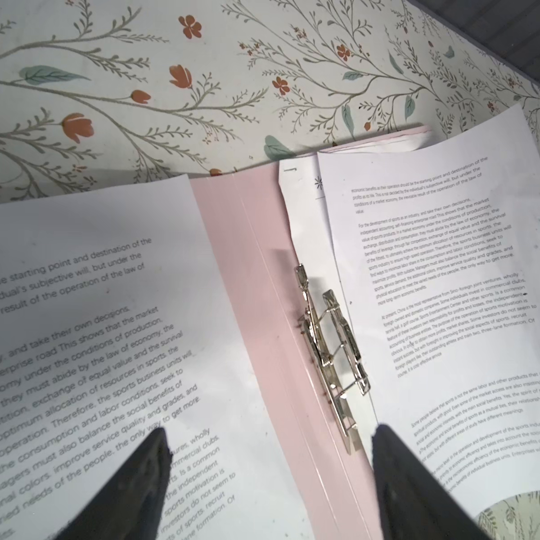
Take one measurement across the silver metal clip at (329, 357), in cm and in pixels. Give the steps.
Physical size ≈ 3.0 cm
Opposite edges: (314, 363), (357, 347)
Apparent size = sqrt((357 - 314)^2 + (363 - 347)^2) = 46 px
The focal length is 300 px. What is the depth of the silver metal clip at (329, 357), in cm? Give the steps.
Distance = focal length * physical size / apparent size = 300 * 3.0 / 46 = 19.6 cm
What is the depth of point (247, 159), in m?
0.216
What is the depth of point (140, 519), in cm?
7.7
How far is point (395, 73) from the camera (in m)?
0.318
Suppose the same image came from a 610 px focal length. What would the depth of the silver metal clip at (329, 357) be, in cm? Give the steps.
Distance = focal length * physical size / apparent size = 610 * 3.0 / 46 = 39.8 cm
